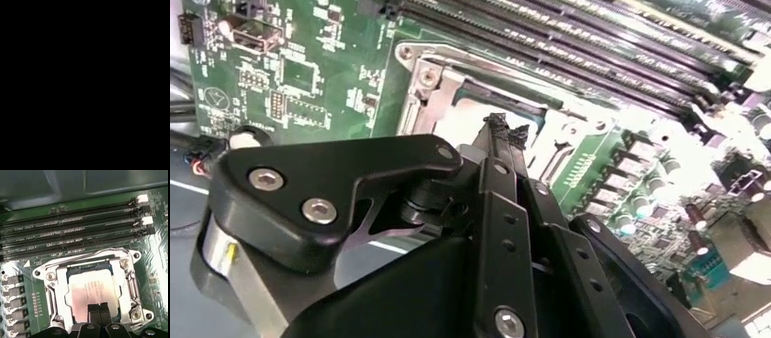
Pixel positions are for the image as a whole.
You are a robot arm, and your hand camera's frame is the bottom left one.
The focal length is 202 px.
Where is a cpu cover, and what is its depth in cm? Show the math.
Location: (58, 271)
Edges: (47, 303), (138, 285)
Size in pixels = √((138 − 47)² + (303 − 285)²) = 93 px
Physical size ≈ 8.3 cm
Depth = focal length × physical size ÷ size in pixels = 202 × 8.3 ÷ 93 = 18.0 cm
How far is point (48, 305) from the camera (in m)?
0.180
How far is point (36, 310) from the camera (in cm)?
18.2
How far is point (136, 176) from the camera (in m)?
0.170
